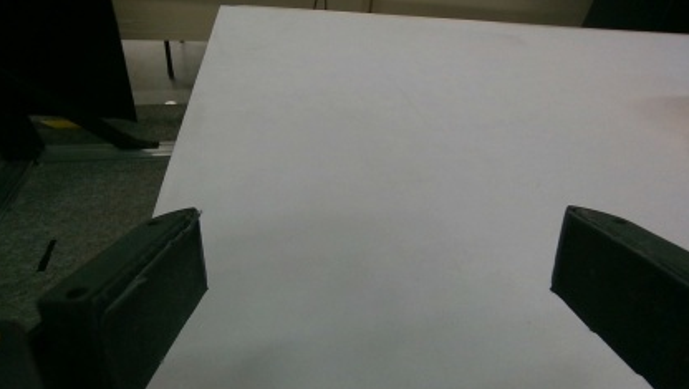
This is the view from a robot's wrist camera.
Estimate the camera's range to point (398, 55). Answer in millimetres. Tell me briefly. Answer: 318mm or so.
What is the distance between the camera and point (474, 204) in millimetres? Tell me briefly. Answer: I'd estimate 189mm.
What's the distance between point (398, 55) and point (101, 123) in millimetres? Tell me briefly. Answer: Just about 1118mm.
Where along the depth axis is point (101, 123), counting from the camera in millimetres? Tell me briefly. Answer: About 1098mm.
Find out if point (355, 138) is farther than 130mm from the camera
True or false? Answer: True
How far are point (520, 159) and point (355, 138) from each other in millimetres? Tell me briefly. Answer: I'd say 104mm.
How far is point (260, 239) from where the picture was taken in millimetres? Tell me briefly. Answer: Looks like 157mm.
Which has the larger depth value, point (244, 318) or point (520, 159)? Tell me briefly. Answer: Point (520, 159) is deeper.
